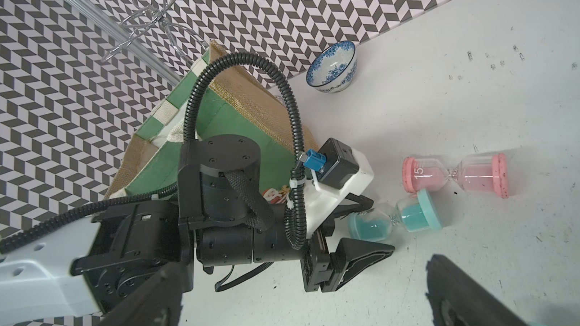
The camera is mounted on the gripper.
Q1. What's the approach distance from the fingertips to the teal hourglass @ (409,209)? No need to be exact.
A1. Approximately 0.15 m

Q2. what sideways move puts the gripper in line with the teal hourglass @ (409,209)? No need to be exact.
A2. Right: 0.13 m

